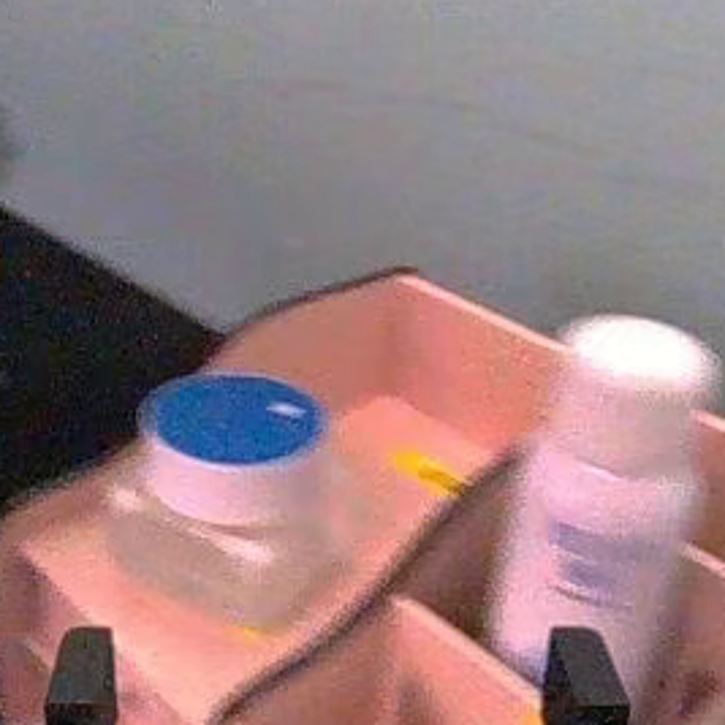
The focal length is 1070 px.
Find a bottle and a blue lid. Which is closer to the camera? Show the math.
Bottle: at (609, 492), depth ≈ 25.3 cm
Blue lid: at (243, 419), depth ≈ 31.2 cm
Comparison: 25.3 < 31.2
Closer: bottle
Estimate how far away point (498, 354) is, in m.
0.395
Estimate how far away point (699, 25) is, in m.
0.405
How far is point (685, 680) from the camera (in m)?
0.300
